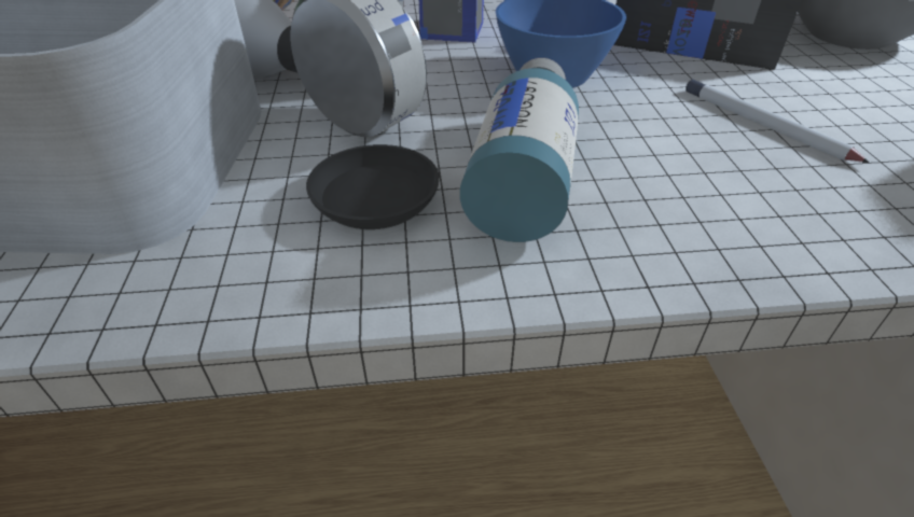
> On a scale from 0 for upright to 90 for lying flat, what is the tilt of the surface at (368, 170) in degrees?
88 degrees
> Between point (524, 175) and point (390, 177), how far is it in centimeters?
9 cm
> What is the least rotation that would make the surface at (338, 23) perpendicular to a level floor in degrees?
0 degrees
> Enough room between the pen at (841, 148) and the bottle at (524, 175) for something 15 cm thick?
No
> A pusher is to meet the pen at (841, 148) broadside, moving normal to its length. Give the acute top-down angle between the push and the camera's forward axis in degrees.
54 degrees
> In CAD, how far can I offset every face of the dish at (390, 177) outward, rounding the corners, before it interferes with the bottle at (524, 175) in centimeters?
2 cm
